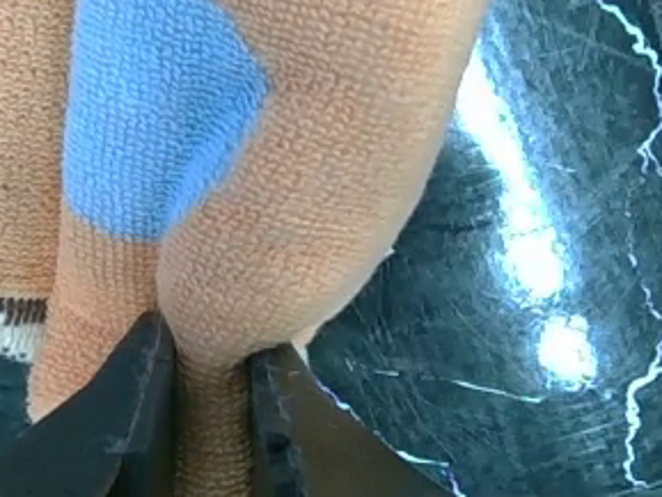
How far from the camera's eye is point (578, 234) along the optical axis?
0.554ft

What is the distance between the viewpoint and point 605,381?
0.580 ft

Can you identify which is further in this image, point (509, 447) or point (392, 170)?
point (509, 447)

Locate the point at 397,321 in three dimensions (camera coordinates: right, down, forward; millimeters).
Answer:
(12, 14, 173)

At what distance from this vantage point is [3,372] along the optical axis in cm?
17.4

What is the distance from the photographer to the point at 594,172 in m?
0.17

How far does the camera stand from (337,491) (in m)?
0.08

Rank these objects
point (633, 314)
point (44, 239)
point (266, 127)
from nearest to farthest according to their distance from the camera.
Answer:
point (266, 127) → point (44, 239) → point (633, 314)

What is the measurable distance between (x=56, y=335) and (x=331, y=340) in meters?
0.05

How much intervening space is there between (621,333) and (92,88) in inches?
4.22

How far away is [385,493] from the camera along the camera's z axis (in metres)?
0.08

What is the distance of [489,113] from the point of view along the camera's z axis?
162 mm

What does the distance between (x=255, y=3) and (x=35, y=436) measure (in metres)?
0.06

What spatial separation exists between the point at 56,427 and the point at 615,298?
0.11 meters

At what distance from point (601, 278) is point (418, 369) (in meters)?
0.04

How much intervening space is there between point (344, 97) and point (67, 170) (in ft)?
0.15

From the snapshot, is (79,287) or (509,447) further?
(509,447)

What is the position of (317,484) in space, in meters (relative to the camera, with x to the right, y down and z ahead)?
(-0.001, 0.022, 0.083)

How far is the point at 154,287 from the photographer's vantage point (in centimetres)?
13.7

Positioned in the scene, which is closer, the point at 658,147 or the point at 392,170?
the point at 392,170

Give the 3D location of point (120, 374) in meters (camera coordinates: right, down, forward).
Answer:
(-0.027, 0.016, 0.113)

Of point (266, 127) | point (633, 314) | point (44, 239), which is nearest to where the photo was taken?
point (266, 127)

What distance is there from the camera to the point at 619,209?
16.8 centimetres
